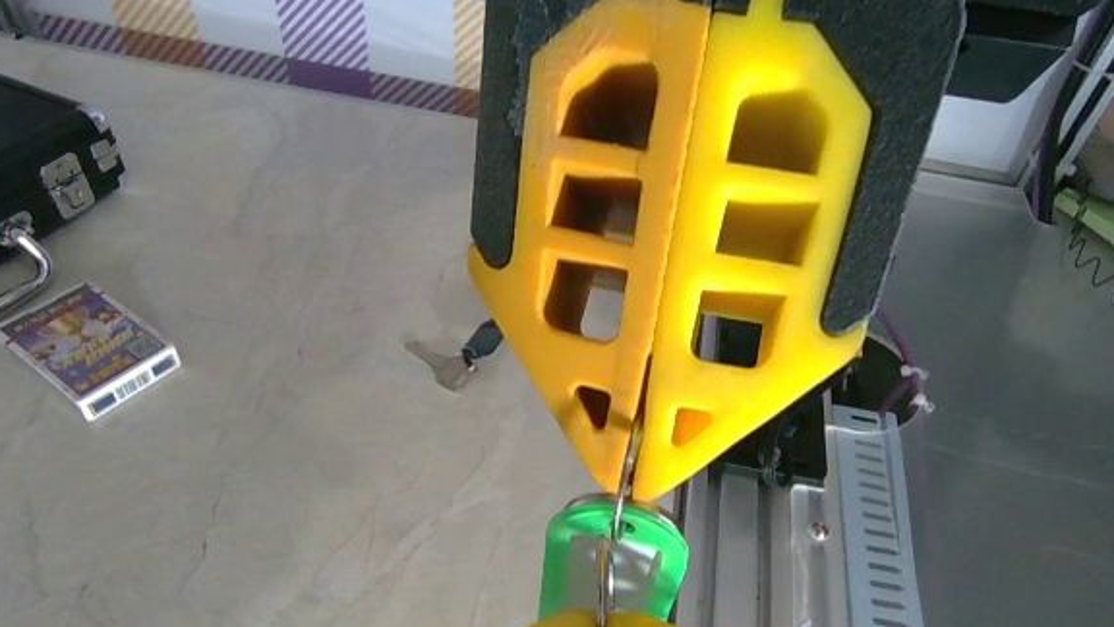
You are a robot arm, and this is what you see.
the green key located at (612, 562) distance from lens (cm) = 10.3
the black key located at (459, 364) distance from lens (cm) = 48.6
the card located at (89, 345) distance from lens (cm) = 44.2
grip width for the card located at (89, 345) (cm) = 6.2
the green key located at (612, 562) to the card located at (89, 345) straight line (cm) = 45.5
